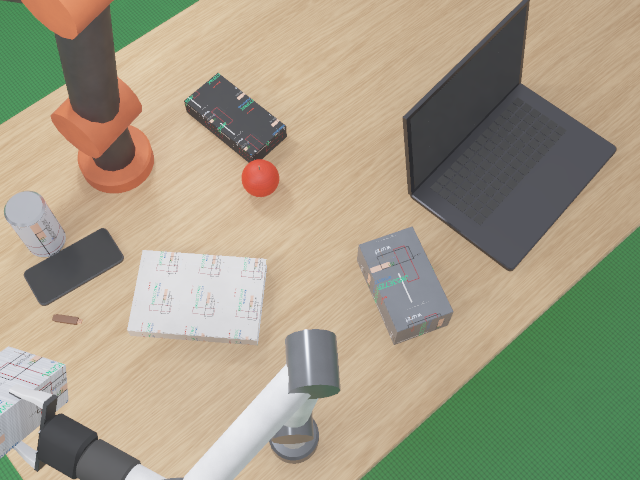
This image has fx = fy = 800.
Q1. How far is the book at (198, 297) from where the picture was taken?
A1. 1.30 meters

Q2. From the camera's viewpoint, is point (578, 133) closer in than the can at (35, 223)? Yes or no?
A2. no

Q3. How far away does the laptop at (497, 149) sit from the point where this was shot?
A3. 1.45 meters

